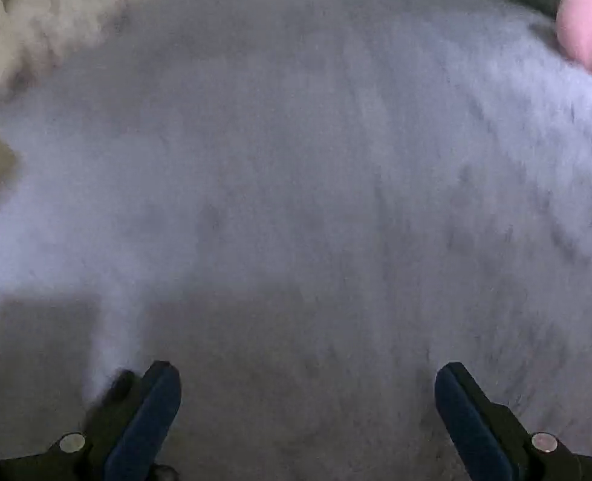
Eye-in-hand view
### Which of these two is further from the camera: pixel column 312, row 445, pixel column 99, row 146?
Pixel column 99, row 146

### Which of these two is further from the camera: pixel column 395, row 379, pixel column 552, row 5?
Pixel column 552, row 5

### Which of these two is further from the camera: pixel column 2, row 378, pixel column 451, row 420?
Pixel column 2, row 378

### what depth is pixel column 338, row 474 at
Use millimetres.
Roughly 103 mm

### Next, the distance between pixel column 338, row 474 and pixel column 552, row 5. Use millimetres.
Roughly 719 mm

